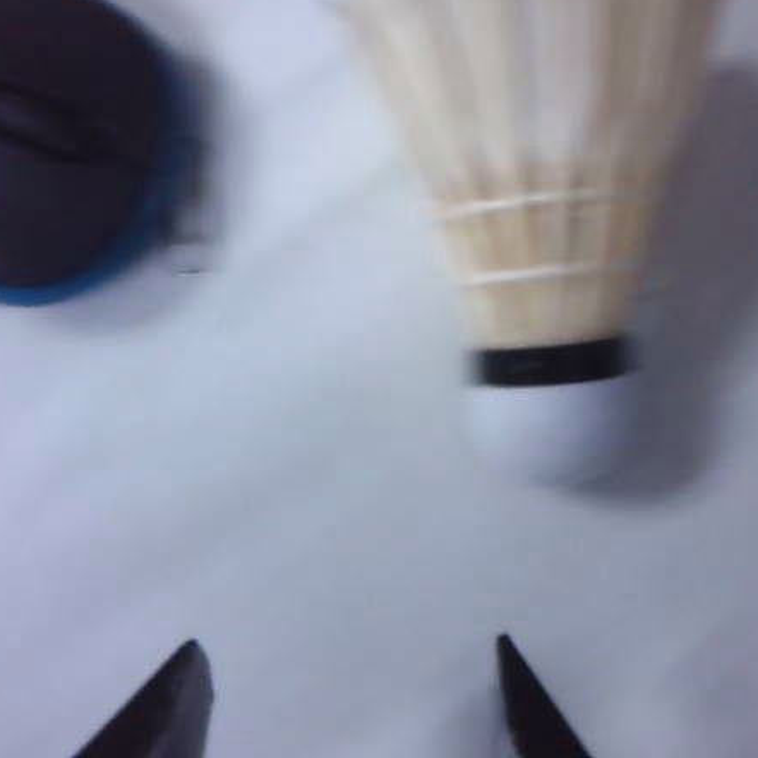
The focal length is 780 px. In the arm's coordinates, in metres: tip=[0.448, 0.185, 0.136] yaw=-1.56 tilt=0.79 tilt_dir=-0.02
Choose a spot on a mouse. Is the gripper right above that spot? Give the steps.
Mouse: at (31, 115)
Where the gripper would land: (373, 610)
Gap right in the picture ≈ -0.057 m
Gap up in the picture ≈ 0.080 m
Picture right, in the arm's axes = (cos(yaw), sin(yaw)) = (cos(-1.56), sin(-1.56)) = (0.011, -1.000)
Picture up, in the arm's axes = (-sin(yaw), cos(yaw)) = (1.000, 0.011)
Move = gap right × picture right + gap up × picture up = -0.057 × (0.011, -1.000) + 0.080 × (1.000, 0.011) = (0.079, 0.058) m
Goal = tip + move = (0.448, 0.185) + (0.079, 0.058) = (0.527, 0.243) m
Distance to move = √(0.079² + 0.058²) = 0.098 m
Lined up (within 0.02 m)? 0.098 ≥ 0.02, so no
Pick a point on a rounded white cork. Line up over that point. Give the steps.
Rounded white cork: at (561, 433)
Where the gripper would land: (373, 610)
Gap right in the picture ≈ 0.030 m
Gap up in the picture ≈ 0.030 m
Picture right, in the arm's axes = (cos(yaw), sin(yaw)) = (cos(-1.56), sin(-1.56)) = (0.011, -1.000)
Picture up, in the arm's axes = (-sin(yaw), cos(yaw)) = (1.000, 0.011)
Move = gap right × picture right + gap up × picture up = 0.030 × (0.011, -1.000) + 0.030 × (1.000, 0.011) = (0.030, -0.030) m
Goal = tip + move = (0.448, 0.185) + (0.030, -0.030) = (0.478, 0.155) m
Distance to move = √(0.030² + (-0.030)²) = 0.042 m
Lined up before moving (within 0.02 m)? 0.042 ≥ 0.02, so no
